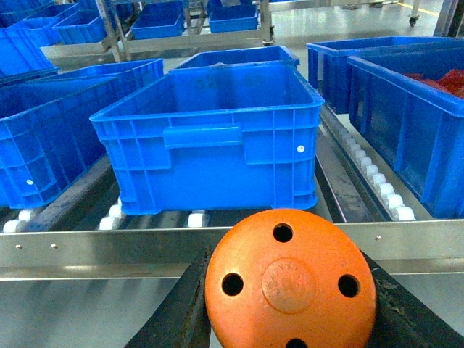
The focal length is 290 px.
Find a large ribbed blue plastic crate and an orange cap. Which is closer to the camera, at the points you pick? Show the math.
Large ribbed blue plastic crate: at (206, 138), depth ≈ 38.4 cm
Orange cap: at (291, 283), depth ≈ 6.8 cm
Comparison: 6.8 < 38.4
Closer to the camera: orange cap
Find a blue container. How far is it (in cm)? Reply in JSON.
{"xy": [329, 54], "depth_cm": 81.4}
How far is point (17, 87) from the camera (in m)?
0.846
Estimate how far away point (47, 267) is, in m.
0.458
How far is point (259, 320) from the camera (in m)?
0.067
